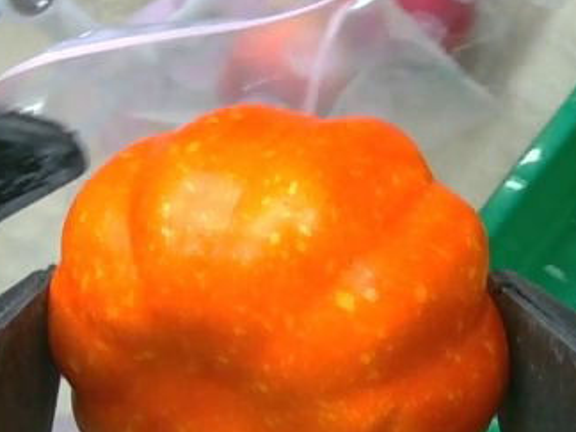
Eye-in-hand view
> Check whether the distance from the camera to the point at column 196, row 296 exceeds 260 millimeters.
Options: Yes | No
No
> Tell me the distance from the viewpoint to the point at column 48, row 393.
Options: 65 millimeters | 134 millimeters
134 millimeters
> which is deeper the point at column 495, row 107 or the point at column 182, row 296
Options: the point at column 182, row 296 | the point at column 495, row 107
the point at column 495, row 107
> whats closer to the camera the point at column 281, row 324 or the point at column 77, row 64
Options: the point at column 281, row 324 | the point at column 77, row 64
the point at column 281, row 324
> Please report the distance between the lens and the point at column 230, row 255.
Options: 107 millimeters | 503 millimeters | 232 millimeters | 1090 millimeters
107 millimeters
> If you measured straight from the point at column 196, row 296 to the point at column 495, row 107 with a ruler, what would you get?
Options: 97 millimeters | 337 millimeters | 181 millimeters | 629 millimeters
337 millimeters
